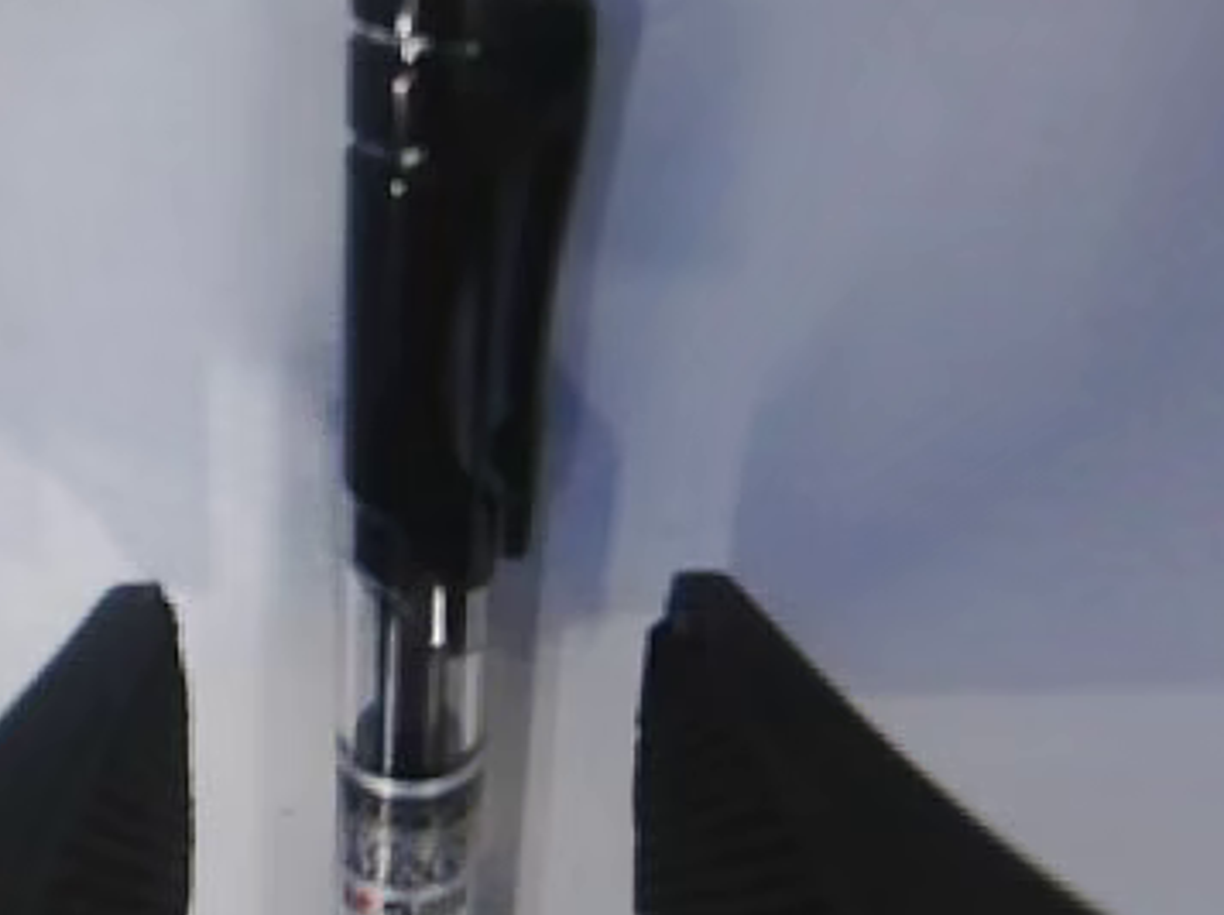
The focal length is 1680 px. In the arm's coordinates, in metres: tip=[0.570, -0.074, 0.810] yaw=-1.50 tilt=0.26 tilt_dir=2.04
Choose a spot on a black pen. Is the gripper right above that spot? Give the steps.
Black pen: pixel (430, 481)
Spot straight below the gripper: (406, 618)
Gap right in the image ≈ 0.002 m
Gap up in the image ≈ 0.012 m
Image right, in the arm's axes = (cos(yaw), sin(yaw)) = (cos(-1.50), sin(-1.50)) = (0.071, -0.997)
Image up, in the arm's axes = (-sin(yaw), cos(yaw)) = (0.997, 0.071)
Move = gap right * image right + gap up * image up = 0.002 * (0.071, -0.997) + 0.012 * (0.997, 0.071) = (0.012, -0.001) m
New position = tip + move = (0.570, -0.074) + (0.012, -0.001) = (0.582, -0.075) m
Length of the move = sqrt(0.012^2 + (-0.001)^2) = 0.012 m
Lined up (within 0.02 m)? 0.012 < 0.02, so yes
